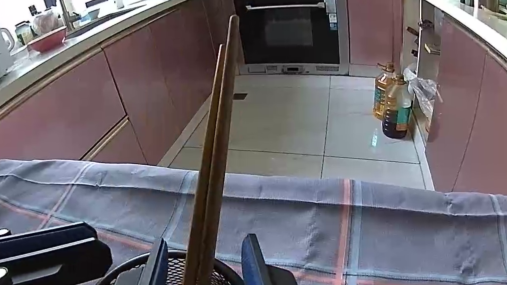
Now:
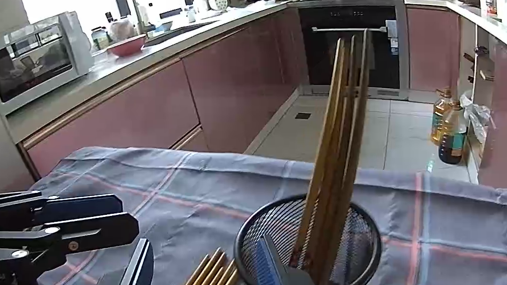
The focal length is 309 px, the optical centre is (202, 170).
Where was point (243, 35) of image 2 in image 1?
[173, 18]
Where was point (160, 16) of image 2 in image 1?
[86, 4]
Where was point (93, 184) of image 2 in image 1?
out of view
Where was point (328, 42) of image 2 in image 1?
[263, 20]
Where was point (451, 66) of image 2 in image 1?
[394, 39]
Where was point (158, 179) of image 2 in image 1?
[55, 198]
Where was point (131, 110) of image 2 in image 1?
[50, 109]
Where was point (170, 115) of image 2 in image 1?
[93, 110]
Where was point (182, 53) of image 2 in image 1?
[106, 42]
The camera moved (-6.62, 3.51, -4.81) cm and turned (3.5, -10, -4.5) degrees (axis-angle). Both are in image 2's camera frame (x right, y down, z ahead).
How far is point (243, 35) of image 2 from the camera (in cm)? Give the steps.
Match in image 1: (173, 18)
Lens distortion: too large to triangulate
Depth ≈ 159.9 cm
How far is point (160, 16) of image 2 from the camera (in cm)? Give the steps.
Match in image 1: (86, 4)
Lens distortion: too large to triangulate
Depth ≈ 169.6 cm
